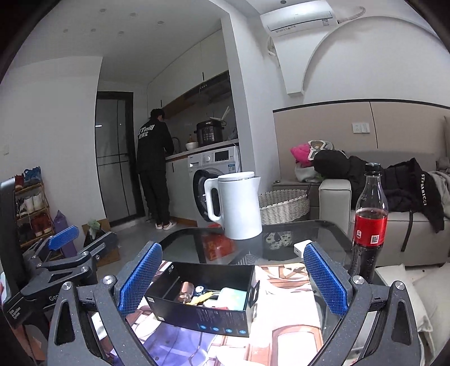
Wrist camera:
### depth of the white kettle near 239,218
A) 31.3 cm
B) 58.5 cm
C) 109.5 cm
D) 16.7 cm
B) 58.5 cm

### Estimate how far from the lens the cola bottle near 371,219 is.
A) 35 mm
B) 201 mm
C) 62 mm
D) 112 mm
B) 201 mm

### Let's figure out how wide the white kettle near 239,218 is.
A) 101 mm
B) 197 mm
B) 197 mm

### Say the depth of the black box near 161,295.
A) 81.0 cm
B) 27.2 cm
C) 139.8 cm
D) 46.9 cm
B) 27.2 cm

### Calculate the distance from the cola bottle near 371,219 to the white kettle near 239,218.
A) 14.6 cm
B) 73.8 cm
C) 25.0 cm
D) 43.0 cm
D) 43.0 cm

